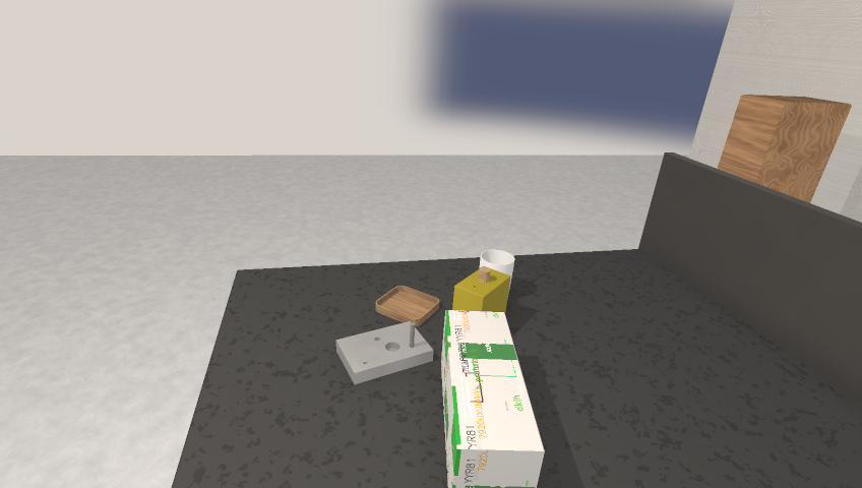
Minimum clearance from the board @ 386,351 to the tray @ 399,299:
0.5 in
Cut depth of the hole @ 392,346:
0.3 in
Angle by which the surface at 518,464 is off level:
90°
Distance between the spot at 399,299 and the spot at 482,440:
12.7 in
